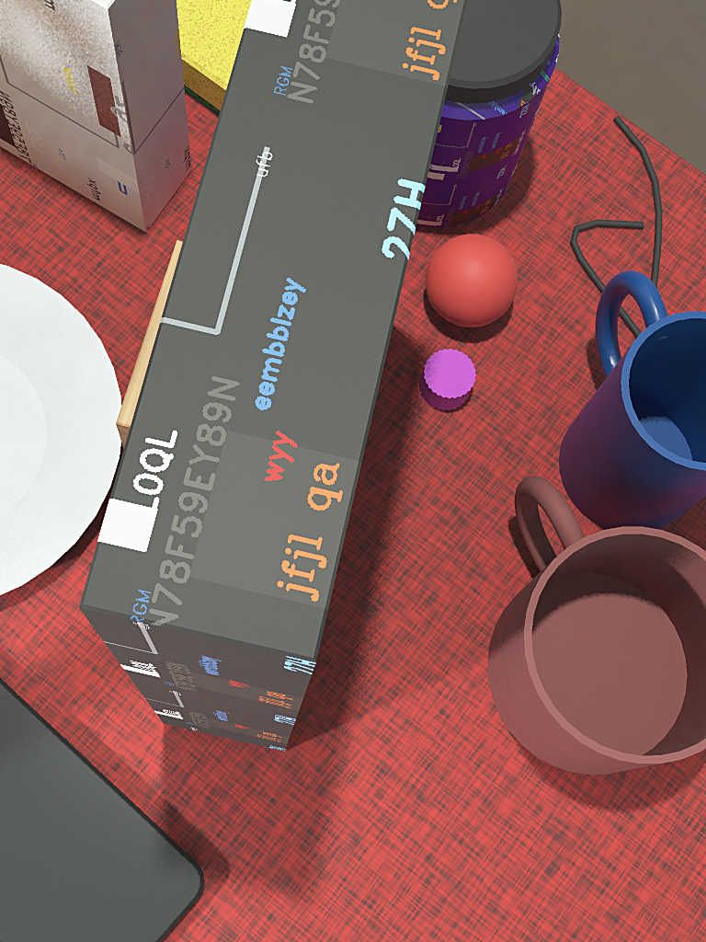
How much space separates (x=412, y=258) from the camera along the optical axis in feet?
2.072

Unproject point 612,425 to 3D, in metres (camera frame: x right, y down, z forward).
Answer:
(0.103, -0.018, 0.522)

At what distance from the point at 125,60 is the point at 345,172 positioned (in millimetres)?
211

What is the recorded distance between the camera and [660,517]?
0.572 metres

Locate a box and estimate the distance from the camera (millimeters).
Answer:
[270,362], 305 millimeters

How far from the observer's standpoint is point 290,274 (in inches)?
12.25

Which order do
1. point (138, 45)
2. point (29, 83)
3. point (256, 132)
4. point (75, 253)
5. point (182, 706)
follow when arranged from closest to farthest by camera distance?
1. point (256, 132)
2. point (182, 706)
3. point (138, 45)
4. point (29, 83)
5. point (75, 253)

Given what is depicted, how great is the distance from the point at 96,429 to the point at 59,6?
0.183 m

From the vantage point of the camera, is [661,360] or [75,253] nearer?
[661,360]

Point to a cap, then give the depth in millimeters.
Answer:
(447, 379), 597 millimeters

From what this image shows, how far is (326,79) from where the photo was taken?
32.6 centimetres

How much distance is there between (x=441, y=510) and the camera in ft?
1.963

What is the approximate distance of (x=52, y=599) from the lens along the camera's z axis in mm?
574

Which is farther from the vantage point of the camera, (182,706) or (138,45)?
(138,45)

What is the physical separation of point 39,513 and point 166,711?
12.3 cm

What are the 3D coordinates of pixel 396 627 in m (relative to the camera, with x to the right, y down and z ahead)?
(0.019, 0.070, 0.582)

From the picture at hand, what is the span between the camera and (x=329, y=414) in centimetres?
30.2

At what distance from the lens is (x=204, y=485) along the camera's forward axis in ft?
0.970

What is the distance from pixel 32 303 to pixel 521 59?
24.1cm
